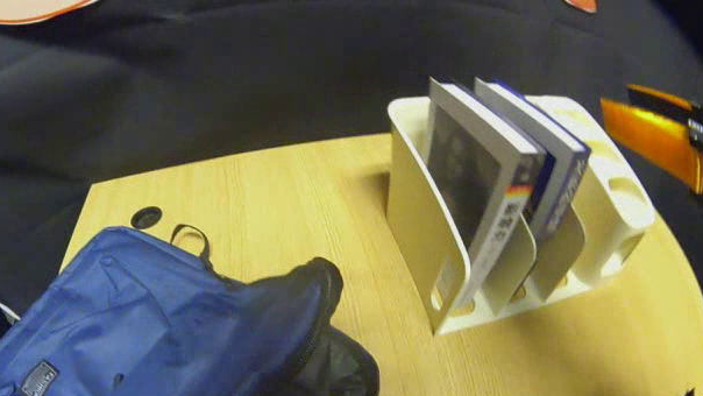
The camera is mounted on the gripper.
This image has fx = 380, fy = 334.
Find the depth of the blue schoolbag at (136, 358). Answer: 277 millimeters
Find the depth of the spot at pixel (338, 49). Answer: 548 millimeters
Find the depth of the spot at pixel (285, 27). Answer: 491 millimeters
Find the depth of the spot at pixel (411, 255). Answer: 488 millimeters
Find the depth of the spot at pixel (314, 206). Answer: 586 millimeters
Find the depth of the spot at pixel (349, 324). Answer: 423 millimeters
